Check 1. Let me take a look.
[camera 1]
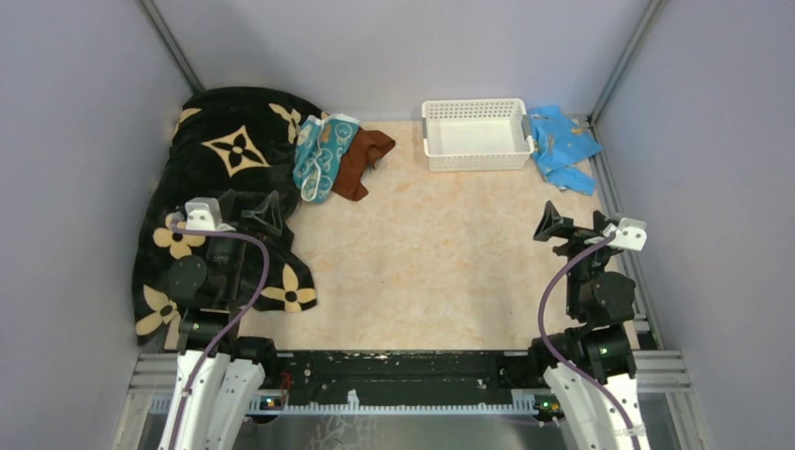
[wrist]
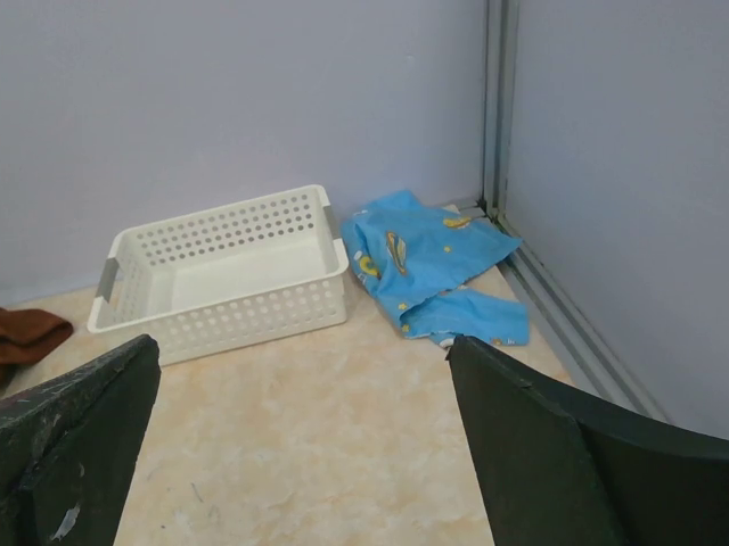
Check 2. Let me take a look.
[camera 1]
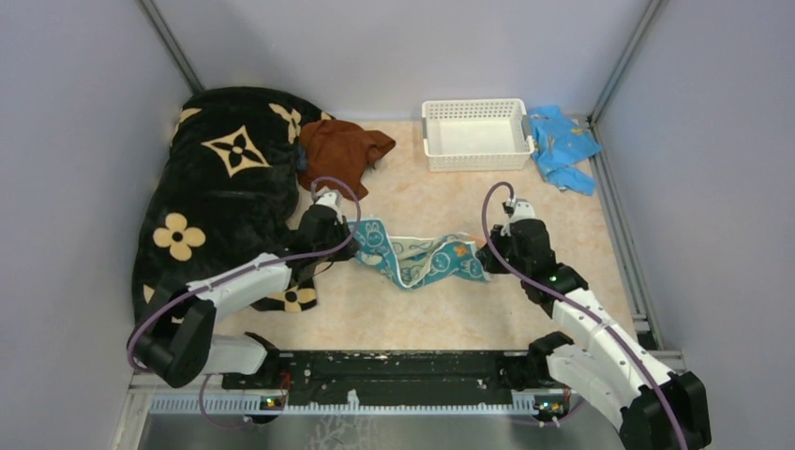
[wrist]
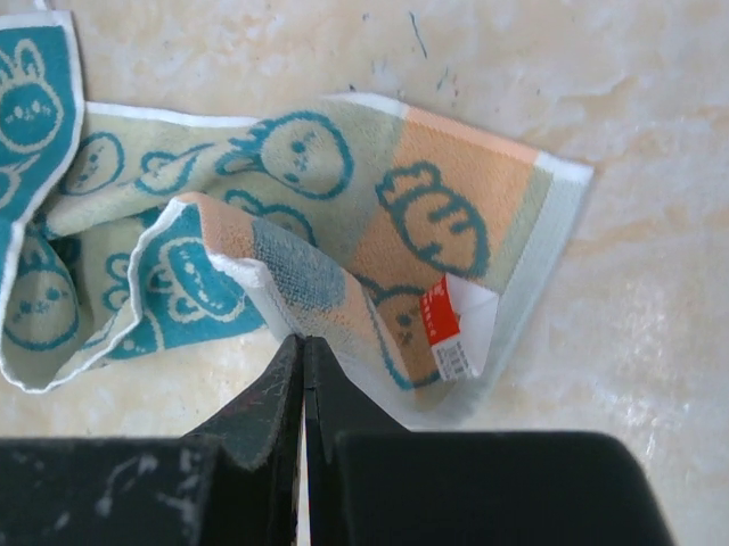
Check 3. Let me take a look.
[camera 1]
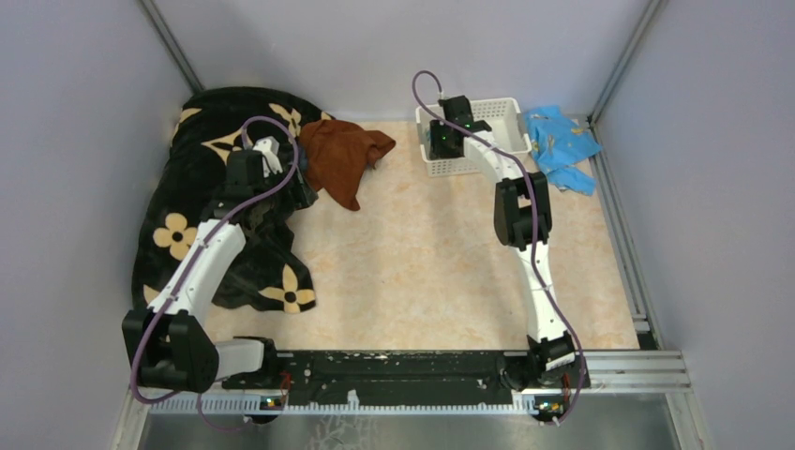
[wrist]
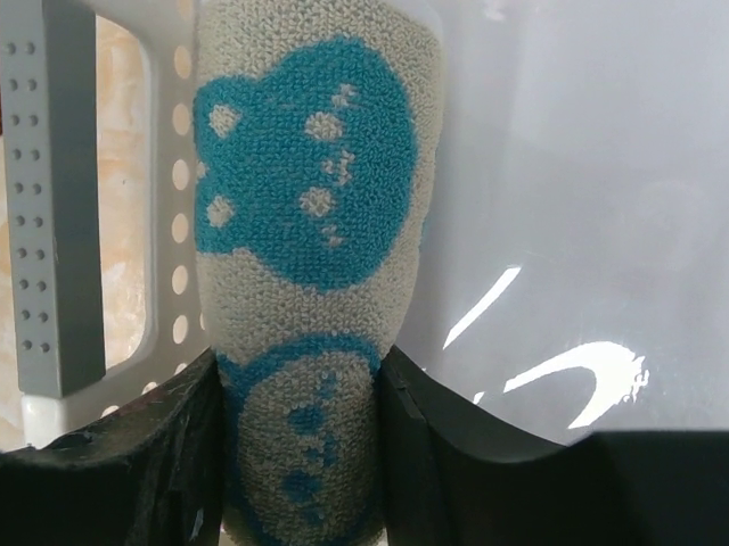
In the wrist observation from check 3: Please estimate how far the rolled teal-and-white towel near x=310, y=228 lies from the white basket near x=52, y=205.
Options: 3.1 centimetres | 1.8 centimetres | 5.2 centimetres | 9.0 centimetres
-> 5.2 centimetres
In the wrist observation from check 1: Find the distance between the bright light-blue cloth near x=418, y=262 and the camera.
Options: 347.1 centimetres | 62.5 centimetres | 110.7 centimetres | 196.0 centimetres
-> 62.5 centimetres
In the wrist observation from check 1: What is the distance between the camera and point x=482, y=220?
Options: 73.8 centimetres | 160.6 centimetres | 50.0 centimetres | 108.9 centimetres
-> 73.8 centimetres
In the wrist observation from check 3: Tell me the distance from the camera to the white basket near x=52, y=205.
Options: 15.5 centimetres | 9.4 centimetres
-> 9.4 centimetres
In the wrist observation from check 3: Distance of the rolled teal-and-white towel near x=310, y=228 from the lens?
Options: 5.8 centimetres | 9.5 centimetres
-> 9.5 centimetres
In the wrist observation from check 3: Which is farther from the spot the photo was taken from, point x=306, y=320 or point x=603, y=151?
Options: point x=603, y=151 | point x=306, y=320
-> point x=603, y=151
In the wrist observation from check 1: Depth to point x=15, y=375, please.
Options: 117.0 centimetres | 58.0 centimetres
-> 58.0 centimetres
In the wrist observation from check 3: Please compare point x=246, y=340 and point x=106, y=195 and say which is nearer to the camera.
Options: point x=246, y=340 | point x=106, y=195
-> point x=246, y=340
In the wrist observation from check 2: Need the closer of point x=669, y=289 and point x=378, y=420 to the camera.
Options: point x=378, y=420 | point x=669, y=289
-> point x=378, y=420
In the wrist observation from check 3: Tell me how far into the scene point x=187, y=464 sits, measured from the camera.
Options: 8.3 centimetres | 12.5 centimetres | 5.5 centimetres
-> 8.3 centimetres
